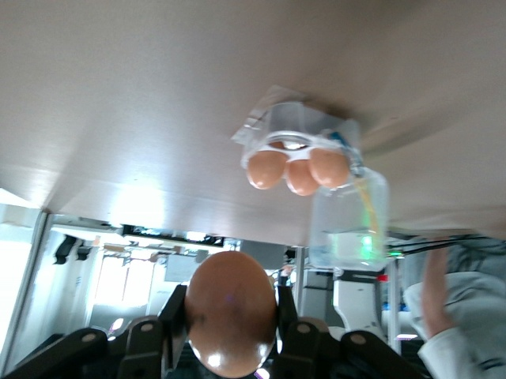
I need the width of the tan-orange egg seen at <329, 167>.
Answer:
About 36mm.
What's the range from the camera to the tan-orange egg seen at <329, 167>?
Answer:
About 281mm.
